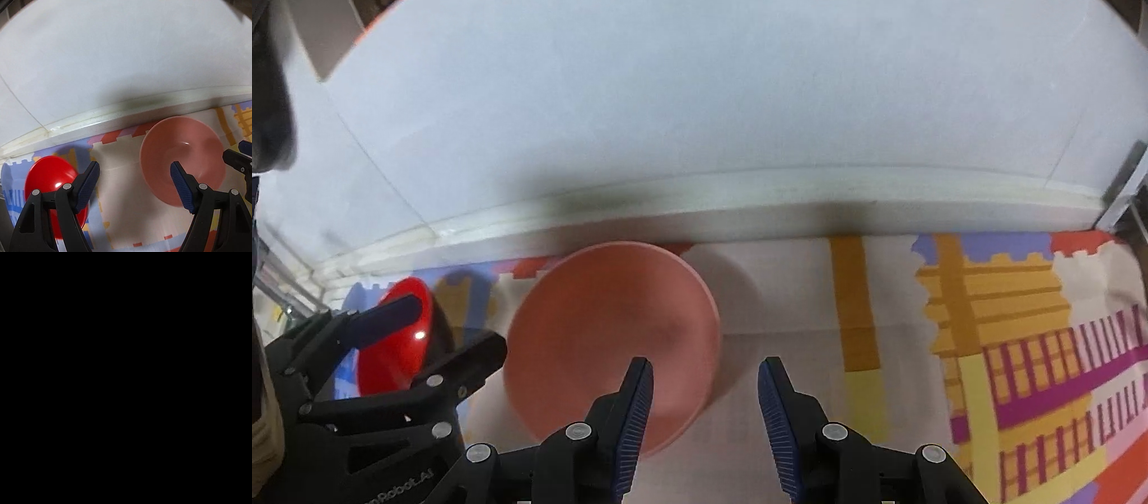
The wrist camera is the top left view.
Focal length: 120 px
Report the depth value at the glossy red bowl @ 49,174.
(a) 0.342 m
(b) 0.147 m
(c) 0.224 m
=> (b)
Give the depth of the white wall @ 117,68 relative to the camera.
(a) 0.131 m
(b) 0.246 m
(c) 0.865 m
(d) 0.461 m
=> (a)
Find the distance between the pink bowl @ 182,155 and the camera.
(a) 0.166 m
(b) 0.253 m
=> (a)
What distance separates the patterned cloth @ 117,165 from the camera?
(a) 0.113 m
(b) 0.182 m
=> (b)
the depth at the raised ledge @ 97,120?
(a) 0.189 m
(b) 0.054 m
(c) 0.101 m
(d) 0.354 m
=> (a)
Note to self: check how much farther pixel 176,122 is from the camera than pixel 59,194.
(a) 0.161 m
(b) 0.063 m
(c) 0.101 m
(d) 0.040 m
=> (c)
